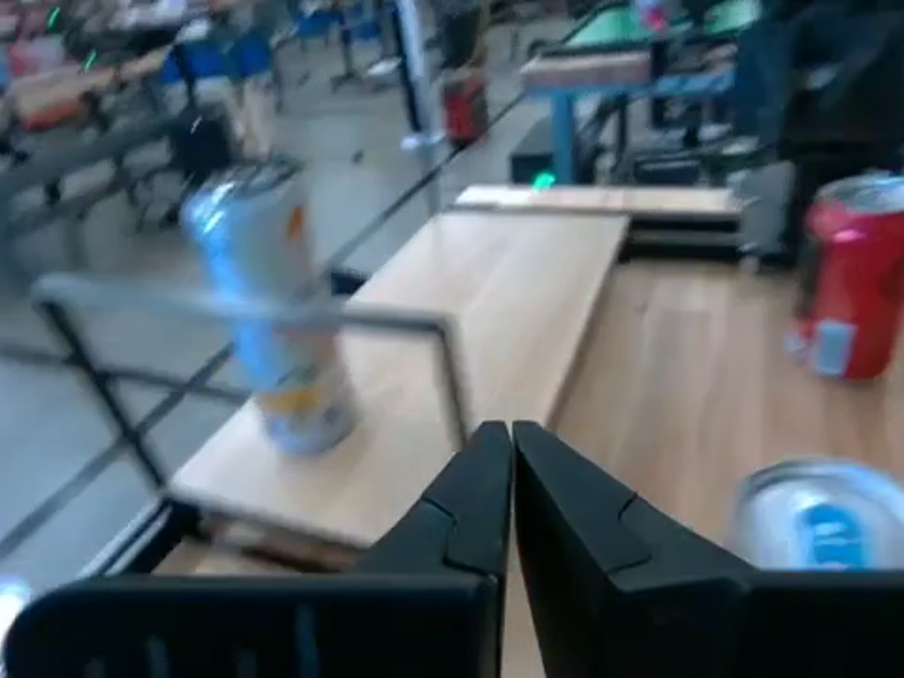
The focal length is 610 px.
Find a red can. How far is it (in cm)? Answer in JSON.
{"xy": [869, 228], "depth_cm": 34.3}
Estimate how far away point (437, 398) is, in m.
0.38
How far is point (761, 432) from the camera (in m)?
0.38
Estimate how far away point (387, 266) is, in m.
0.55
